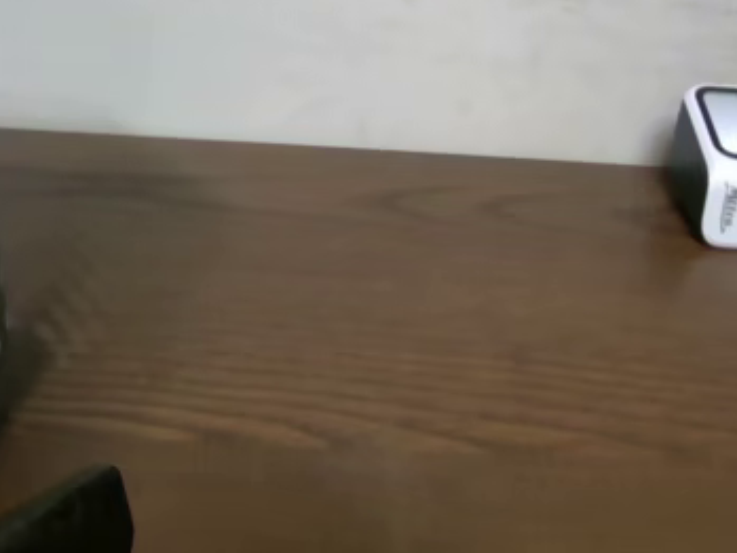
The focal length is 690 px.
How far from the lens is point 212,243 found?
1.549ft

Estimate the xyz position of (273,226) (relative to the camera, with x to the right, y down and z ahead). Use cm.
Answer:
(-6.5, -3.5, 49.2)

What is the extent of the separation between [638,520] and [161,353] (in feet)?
0.828

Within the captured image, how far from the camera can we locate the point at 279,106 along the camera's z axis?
593mm

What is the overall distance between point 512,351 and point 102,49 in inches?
16.56

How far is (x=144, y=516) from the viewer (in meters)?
0.295

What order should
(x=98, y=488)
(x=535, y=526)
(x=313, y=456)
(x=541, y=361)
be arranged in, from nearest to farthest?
(x=98, y=488) → (x=535, y=526) → (x=313, y=456) → (x=541, y=361)

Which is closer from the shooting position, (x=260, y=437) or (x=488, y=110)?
(x=260, y=437)

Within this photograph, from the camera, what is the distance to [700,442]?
0.321m

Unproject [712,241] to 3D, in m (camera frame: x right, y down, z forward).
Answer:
(0.249, -0.025, 0.469)

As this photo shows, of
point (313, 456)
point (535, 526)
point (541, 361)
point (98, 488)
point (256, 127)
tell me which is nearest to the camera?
point (98, 488)

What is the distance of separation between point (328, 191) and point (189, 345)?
0.195 metres

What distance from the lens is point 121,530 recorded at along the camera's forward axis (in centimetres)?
9.9

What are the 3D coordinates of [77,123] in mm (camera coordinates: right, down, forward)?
(-247, -132, 617)

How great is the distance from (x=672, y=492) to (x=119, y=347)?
288 millimetres

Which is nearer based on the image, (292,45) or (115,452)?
(115,452)

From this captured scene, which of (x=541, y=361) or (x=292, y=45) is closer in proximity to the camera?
(x=541, y=361)

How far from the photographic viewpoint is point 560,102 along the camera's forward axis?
0.569 m

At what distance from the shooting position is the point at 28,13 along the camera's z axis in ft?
1.860

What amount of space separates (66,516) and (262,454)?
24.1 centimetres

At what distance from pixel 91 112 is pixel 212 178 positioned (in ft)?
0.458

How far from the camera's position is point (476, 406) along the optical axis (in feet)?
1.126

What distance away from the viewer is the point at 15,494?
0.305 metres
